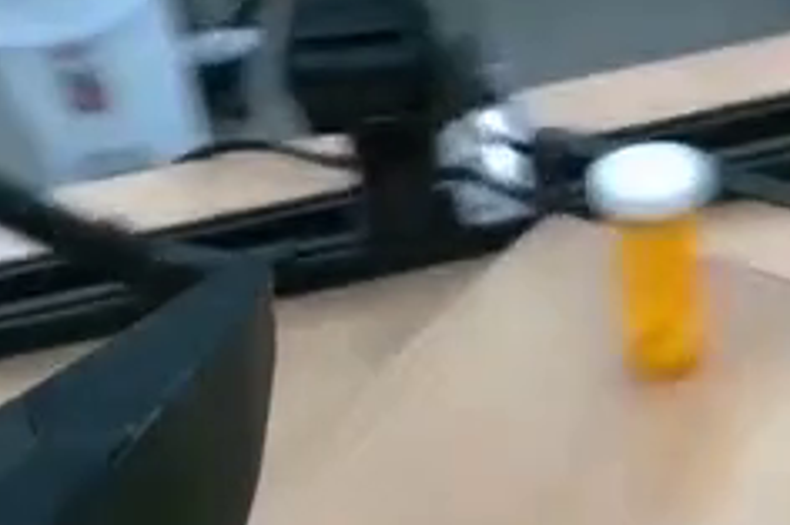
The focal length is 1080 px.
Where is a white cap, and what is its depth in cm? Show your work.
Pixel: (654, 178)
Opposite edges: (587, 180), (714, 180)
Size in the image = 714 - 587 = 127 px
Real size ≈ 3.1 cm
Depth = focal length * real size / size in the image = 1080 * 3.1 / 127 = 26.4 cm
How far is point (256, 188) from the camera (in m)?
0.711
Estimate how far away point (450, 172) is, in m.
0.613
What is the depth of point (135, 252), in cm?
58.8
